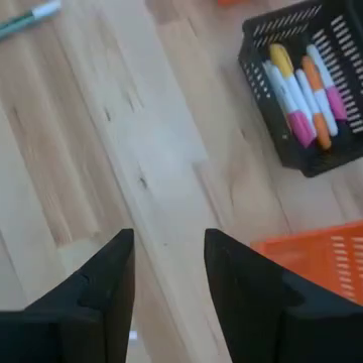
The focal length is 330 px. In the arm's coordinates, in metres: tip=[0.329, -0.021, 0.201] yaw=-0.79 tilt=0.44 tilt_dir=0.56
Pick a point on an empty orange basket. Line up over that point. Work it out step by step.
Empty orange basket: at (334, 263)
Where the gripper would land: (127, 216)
Gap right in the picture ≈ 0.212 m
Gap up in the picture ≈ -0.049 m
Picture right, in the arm's axes = (cos(yaw), sin(yaw)) = (cos(-0.79), sin(-0.79)) = (0.704, -0.710)
Picture up, in the arm's axes = (-sin(yaw), cos(yaw)) = (0.710, 0.704)
Move = gap right × picture right + gap up × picture up = 0.212 × (0.704, -0.710) + (-0.049) × (0.710, 0.704) = (0.114, -0.185) m
Goal = tip + move = (0.329, -0.021) + (0.114, -0.185) = (0.443, -0.206) m
Length of the move = √(0.114² + (-0.185)²) = 0.217 m
Lined up before the move (within 0.02 m)? 0.217 ≥ 0.02, so no
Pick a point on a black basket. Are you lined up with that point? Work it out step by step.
Black basket: at (289, 151)
Where the gripper would land: (127, 216)
Gap right in the picture ≈ 0.152 m
Gap up in the picture ≈ 0.062 m
Picture right, in the arm's axes = (cos(yaw), sin(yaw)) = (cos(-0.79), sin(-0.79)) = (0.704, -0.710)
Picture up, in the arm's axes = (-sin(yaw), cos(yaw)) = (0.710, 0.704)
Move = gap right × picture right + gap up × picture up = 0.152 × (0.704, -0.710) + 0.062 × (0.710, 0.704) = (0.151, -0.064) m
Goal = tip + move = (0.329, -0.021) + (0.151, -0.064) = (0.480, -0.085) m
Length of the move = √(0.151² + (-0.064)²) = 0.164 m
Lined up (within 0.02 m)? 0.164 ≥ 0.02, so no
